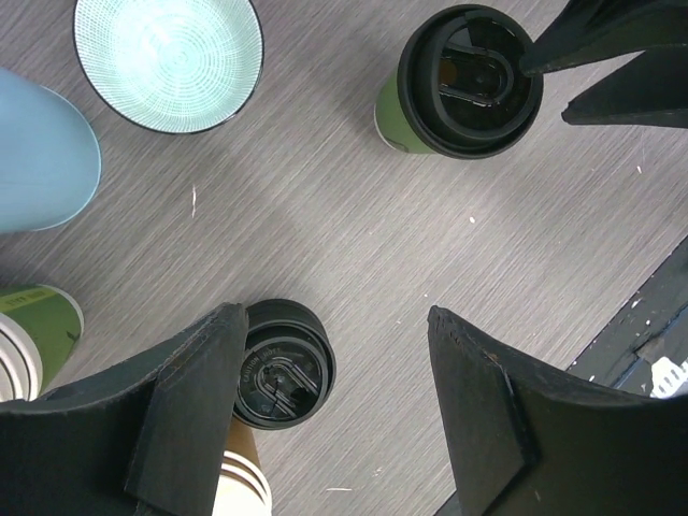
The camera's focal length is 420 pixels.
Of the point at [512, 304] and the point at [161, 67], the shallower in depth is the point at [161, 67].
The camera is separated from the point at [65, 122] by 0.266 m.
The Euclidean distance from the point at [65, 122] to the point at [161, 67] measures 0.077 m.
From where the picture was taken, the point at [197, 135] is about 0.326 m away.
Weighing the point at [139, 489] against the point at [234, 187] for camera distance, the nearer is the point at [139, 489].
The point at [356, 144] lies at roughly 0.353 m from the camera.
